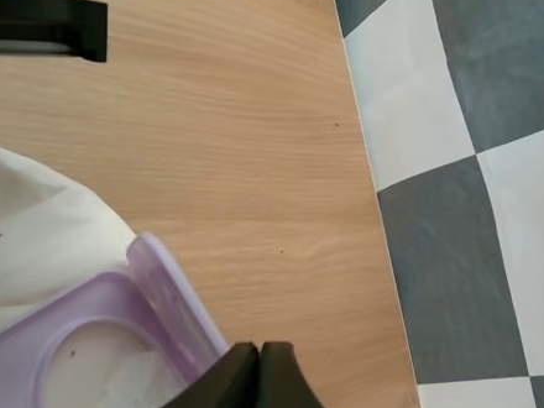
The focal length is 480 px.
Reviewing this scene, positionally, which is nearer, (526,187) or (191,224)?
(191,224)

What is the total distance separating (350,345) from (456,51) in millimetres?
220

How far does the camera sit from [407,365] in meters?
0.34

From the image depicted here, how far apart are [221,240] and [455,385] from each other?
0.19 meters

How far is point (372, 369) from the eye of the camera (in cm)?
32.1

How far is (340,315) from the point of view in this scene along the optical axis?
31.9 centimetres

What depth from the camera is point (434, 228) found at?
1.132 feet

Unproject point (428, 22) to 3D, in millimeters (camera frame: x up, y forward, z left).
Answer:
(136, 356, -117)

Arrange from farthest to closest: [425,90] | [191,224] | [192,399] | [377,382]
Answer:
[425,90] → [377,382] → [191,224] → [192,399]

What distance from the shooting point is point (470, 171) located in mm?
327

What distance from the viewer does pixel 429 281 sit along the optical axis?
1.128 ft

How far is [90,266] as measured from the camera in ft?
0.57

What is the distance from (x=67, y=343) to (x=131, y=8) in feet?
0.70

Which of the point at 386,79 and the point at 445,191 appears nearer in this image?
the point at 445,191

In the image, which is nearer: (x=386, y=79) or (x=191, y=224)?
(x=191, y=224)

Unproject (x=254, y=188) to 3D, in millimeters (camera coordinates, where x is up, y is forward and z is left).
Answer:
(10, 310, 11)

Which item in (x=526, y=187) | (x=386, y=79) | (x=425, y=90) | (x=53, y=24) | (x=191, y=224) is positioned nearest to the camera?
(x=53, y=24)

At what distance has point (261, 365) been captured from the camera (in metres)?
0.10

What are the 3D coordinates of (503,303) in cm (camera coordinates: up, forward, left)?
(-6.6, 30.1, -15.3)

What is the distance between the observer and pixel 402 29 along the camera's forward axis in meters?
0.38

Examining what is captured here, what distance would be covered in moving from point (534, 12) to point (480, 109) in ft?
0.22

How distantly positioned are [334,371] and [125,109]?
0.662 ft

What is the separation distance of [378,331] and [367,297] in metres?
0.03
